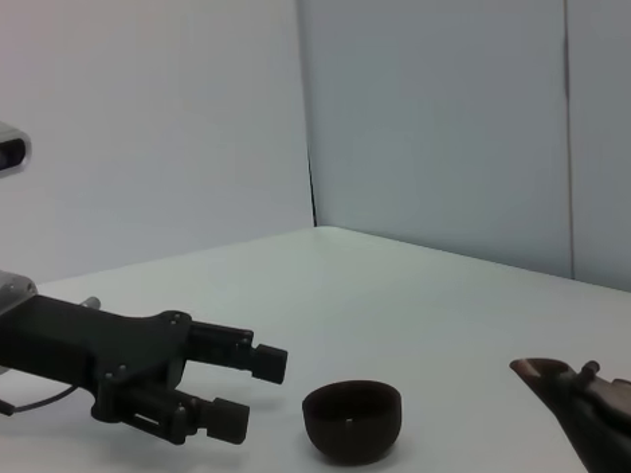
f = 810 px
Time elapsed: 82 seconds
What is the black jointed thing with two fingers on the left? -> A robot gripper
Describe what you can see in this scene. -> A white table stands against pale grey walls or panels. A black robot gripper with two fingers reaches in from the left towards a small dark brown bowl or cup. Another dark object, partly cut off, is in the lower right corner.
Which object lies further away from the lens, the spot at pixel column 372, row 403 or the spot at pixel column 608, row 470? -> I'd go with the spot at pixel column 372, row 403.
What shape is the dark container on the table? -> It is round, like a small bowl with curved sides and an open top.
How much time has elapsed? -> 82 seconds have elapsed.
